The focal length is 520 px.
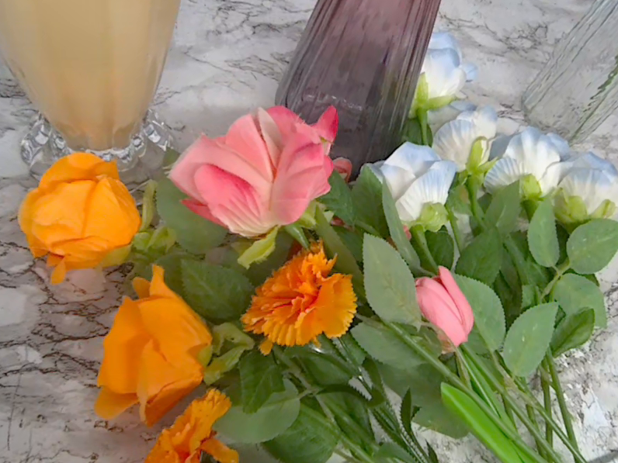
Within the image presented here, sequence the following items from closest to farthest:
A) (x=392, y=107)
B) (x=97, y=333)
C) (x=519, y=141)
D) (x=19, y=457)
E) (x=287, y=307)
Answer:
(x=287, y=307) → (x=19, y=457) → (x=97, y=333) → (x=392, y=107) → (x=519, y=141)

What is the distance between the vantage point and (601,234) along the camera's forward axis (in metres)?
0.383

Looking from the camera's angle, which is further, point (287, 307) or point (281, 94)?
point (281, 94)

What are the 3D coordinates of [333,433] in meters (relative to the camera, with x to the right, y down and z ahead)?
(0.016, 0.108, 0.300)

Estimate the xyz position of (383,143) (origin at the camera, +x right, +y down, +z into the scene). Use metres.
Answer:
(0.059, -0.062, 0.387)

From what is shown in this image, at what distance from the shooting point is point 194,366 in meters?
0.293

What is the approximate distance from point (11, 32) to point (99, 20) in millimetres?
41

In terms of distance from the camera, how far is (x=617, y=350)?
0.403 meters

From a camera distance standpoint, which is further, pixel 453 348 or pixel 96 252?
pixel 96 252

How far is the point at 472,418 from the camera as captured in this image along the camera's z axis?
0.921ft

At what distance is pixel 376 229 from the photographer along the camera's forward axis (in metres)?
0.325

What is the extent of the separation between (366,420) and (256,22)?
34.1 centimetres

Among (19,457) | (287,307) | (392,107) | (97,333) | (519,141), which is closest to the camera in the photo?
(287,307)

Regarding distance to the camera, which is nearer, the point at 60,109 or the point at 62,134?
the point at 60,109

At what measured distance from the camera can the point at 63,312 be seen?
1.093 feet

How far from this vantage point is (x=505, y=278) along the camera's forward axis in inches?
13.94

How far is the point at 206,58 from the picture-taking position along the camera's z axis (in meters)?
0.450

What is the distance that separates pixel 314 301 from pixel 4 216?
20.9 cm

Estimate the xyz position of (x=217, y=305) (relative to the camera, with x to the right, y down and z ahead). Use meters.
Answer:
(-0.047, 0.038, 0.297)

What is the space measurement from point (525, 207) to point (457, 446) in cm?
17.3

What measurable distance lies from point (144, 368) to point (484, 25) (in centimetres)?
49.1

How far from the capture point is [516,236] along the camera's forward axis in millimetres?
367

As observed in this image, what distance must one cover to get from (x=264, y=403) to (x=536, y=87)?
1.307 ft
